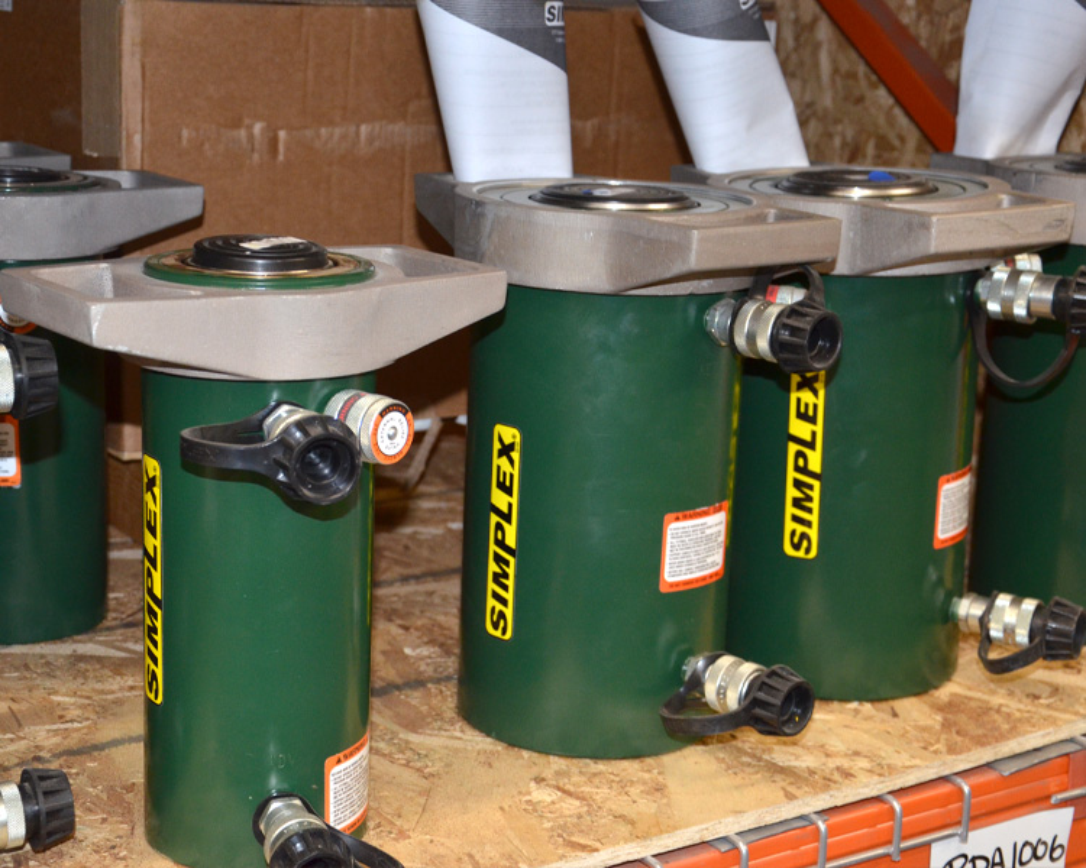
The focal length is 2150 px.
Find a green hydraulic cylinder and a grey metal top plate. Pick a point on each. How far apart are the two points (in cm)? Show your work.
Green hydraulic cylinder: pixel (600, 450), depth ~ 131.9 cm
Grey metal top plate: pixel (619, 236), depth ~ 126.5 cm
Difference across the image ~ 12.7 cm
Depth difference = 131.9 - 126.5 = 5.4 cm
Straight-line distance = sqrt(difference across the image**2 + depth difference**2) = sqrt(12.7**2 + 5.4**2) = 13.8 cm
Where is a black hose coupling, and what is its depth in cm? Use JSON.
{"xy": [283, 452], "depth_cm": 111.4}
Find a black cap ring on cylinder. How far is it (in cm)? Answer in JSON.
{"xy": [258, 255], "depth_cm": 118.2}
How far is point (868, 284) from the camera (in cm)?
139.0
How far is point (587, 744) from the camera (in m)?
1.376
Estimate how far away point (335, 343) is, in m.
1.150
